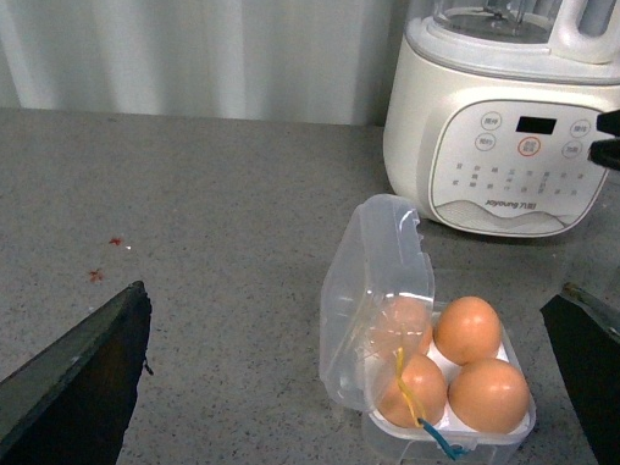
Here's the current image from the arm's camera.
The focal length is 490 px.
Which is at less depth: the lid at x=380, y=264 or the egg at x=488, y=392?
the lid
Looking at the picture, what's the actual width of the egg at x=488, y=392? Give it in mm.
roughly 44 mm
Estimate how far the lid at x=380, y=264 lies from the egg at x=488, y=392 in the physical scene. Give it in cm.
roughly 11 cm
